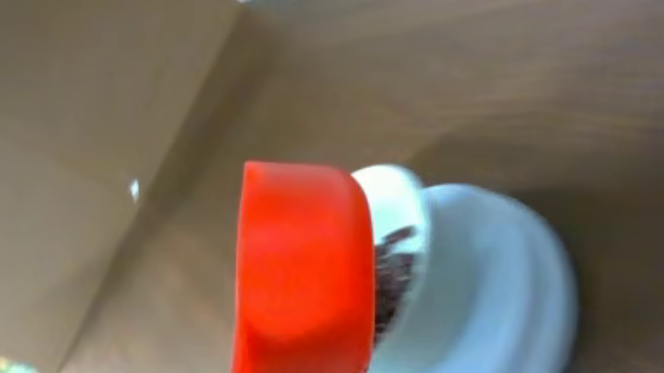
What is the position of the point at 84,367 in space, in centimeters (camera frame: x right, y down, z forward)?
(-41.2, 30.2, 86.0)

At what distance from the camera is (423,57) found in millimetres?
498

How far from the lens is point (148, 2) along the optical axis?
3.323 feet

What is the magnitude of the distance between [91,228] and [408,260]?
2.939ft

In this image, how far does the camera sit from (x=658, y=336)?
0.819 ft

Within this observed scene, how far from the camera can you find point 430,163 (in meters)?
0.42

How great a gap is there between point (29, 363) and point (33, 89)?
1.697 feet

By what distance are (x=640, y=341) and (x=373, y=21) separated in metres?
0.44

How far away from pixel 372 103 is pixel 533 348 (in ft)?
1.03

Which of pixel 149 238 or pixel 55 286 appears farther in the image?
pixel 55 286

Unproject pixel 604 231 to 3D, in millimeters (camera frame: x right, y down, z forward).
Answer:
(131, 23, 291)

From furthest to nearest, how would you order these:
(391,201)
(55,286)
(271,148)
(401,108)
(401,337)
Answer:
(55,286) → (271,148) → (401,108) → (391,201) → (401,337)

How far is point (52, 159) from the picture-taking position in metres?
0.96

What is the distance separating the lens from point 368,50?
22.92 inches

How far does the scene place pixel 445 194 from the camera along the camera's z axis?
1.061 feet

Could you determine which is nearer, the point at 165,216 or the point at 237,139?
the point at 237,139

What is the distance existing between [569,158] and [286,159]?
0.34 m

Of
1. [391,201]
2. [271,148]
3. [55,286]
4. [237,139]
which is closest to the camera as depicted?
[391,201]

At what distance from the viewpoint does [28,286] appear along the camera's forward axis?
37.60 inches

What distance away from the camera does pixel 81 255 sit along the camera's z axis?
997mm

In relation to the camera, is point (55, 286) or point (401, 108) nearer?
point (401, 108)

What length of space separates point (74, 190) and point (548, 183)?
2.897ft

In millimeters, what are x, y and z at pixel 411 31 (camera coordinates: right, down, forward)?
(70, -140, 536)
